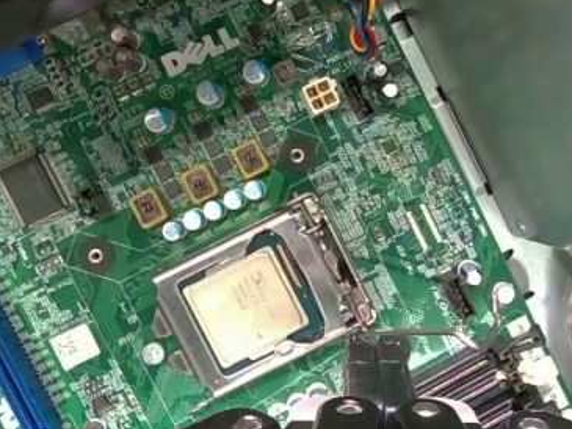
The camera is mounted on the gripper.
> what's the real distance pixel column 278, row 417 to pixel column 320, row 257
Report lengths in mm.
57
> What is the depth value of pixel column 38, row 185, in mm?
213
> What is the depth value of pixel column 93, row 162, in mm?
214
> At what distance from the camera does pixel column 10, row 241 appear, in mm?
215
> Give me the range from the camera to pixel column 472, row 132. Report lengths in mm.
216
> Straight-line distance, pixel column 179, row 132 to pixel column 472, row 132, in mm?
102
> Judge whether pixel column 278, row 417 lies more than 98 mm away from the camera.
Yes.
